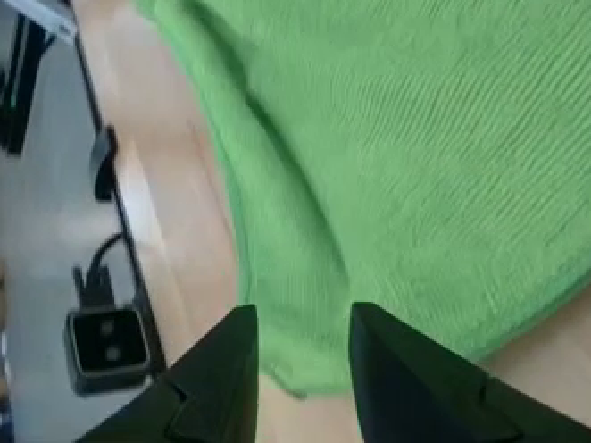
From the lens, pixel x=133, y=279 is about 39.1cm away.
From the lens, pixel x=520, y=68 is about 15.7cm away.
From the lens, pixel x=574, y=192 is about 14.5cm away.
From the lens, pixel x=111, y=66 is about 43.8cm away.
From the lens, pixel x=370, y=427 is about 9.2cm away.
From the lens, pixel x=524, y=388 is about 15.6cm away.
Measured point to point, pixel x=574, y=192 and pixel x=520, y=68 are 3.6cm apart.
From the lens, pixel x=77, y=45 is about 51.9cm away.
